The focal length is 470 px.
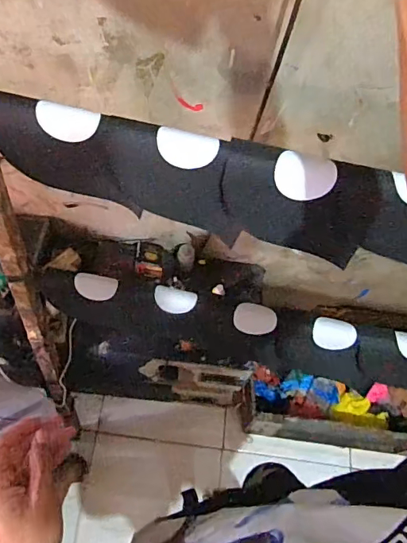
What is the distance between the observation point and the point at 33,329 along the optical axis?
90.2cm

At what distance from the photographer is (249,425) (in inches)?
58.45

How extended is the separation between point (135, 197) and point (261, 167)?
16.7cm

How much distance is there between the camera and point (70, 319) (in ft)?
3.462

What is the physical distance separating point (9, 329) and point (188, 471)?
2.401 ft

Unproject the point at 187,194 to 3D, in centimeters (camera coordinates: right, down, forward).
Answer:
(-2.0, -9.9, 59.5)

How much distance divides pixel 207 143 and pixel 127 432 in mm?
1152

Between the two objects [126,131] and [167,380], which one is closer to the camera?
[126,131]

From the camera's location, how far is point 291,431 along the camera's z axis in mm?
1479

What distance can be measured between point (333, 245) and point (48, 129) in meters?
0.390

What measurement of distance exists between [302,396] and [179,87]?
1071 millimetres

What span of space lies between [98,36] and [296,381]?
115.9 centimetres

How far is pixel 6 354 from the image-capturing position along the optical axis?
1103 millimetres

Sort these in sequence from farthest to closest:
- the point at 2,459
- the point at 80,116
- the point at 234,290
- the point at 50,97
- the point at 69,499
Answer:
1. the point at 69,499
2. the point at 234,290
3. the point at 50,97
4. the point at 80,116
5. the point at 2,459

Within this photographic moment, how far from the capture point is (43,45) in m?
0.654

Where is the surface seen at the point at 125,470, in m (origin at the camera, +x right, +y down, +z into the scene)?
(-0.237, 0.603, 1.441)

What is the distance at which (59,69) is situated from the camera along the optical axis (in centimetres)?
69.2

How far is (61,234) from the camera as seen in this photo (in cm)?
108.7

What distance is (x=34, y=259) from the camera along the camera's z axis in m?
1.072

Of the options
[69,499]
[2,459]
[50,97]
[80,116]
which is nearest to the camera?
[2,459]

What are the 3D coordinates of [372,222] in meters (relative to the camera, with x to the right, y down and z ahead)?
(0.215, -0.063, 0.601)

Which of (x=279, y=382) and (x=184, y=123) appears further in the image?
(x=279, y=382)

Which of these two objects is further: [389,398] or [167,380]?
[389,398]
